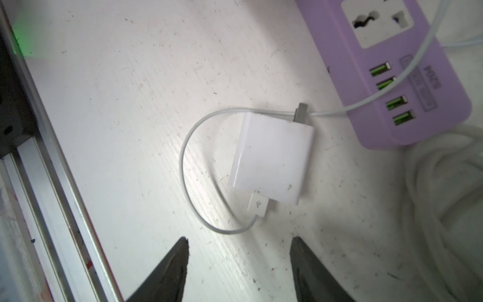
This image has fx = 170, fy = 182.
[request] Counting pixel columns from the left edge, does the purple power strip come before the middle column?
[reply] no
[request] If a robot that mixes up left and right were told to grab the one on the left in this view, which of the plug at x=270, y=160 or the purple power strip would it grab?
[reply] the purple power strip
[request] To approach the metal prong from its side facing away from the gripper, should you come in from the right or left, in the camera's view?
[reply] right
